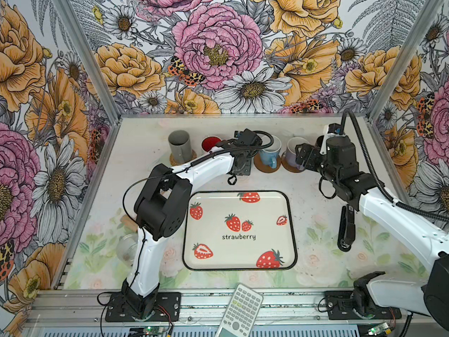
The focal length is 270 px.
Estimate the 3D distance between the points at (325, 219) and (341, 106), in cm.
58.6
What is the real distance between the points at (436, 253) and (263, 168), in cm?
65.4
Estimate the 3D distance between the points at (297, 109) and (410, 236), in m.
0.853
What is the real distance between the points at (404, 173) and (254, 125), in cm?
63.7
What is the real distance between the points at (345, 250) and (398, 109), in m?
0.629
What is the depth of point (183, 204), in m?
0.545
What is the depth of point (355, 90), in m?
1.191
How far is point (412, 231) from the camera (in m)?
0.479
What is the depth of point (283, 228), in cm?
90.2
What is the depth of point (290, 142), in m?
1.023
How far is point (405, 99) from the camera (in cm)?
106.2
